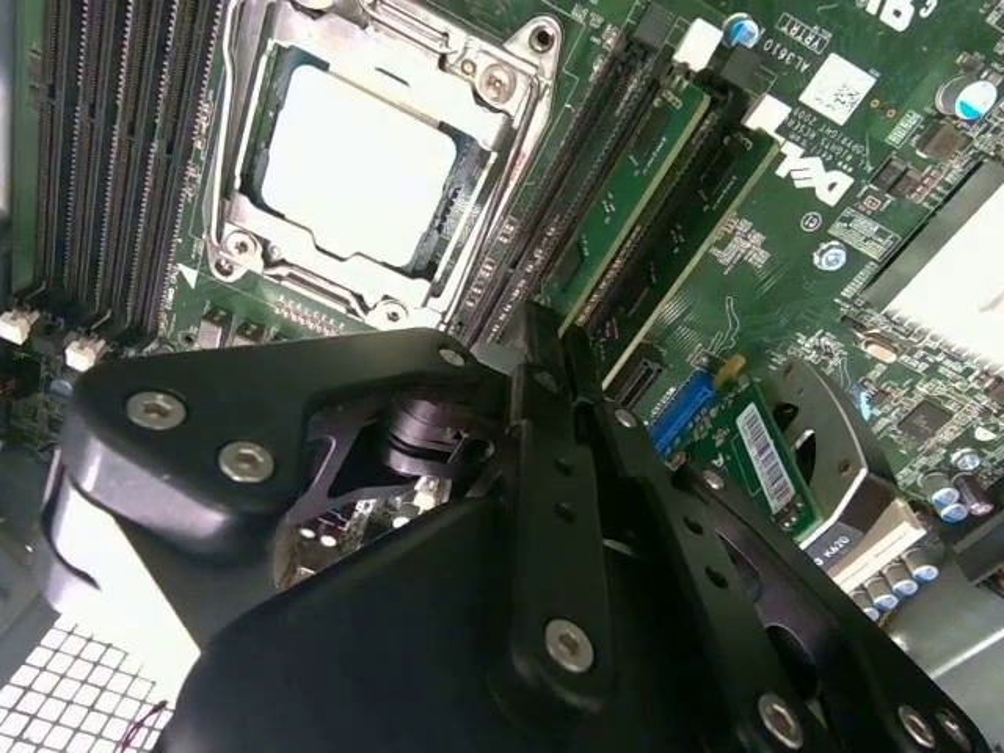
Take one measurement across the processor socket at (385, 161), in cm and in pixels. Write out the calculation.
Real span ≈ 7.8 cm
Edge pixels: (223, 139), (518, 179)
Span in the image = √((518 − 223)² + (179 − 139)²) = 298 px
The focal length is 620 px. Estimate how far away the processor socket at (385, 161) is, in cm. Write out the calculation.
Distance from the camera = focal length × real span ÷ span in the image = 620 × 7.8 ÷ 298 = 16.2 cm
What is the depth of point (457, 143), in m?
0.153
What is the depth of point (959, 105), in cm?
13.7
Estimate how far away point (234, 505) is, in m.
0.067
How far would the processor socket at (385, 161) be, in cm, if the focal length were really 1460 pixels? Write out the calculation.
Distance from the camera = focal length × real span ÷ span in the image = 1460 × 7.8 ÷ 298 = 38.2 cm
